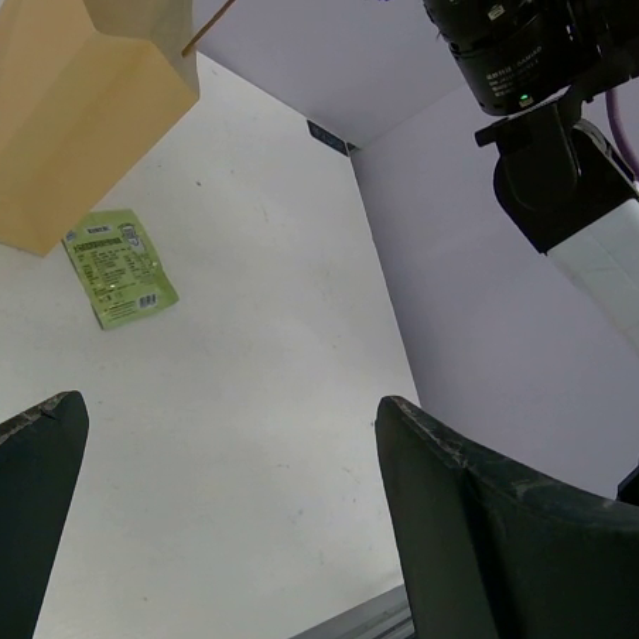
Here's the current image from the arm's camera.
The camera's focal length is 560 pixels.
40 cm forward along the gripper axis — would that still leave it short of the tan paper bag at 78,82? (yes/no) -> no
What distance along the pointing axis separates the jaws from the green packet at 109,246? -> approximately 30 cm
Which way is the green packet at 109,246 from the fingertips, left or right, and how far? -> 12 cm left
From the wrist camera view, is the tan paper bag at 78,82 on the gripper's left side? (yes/no) -> yes
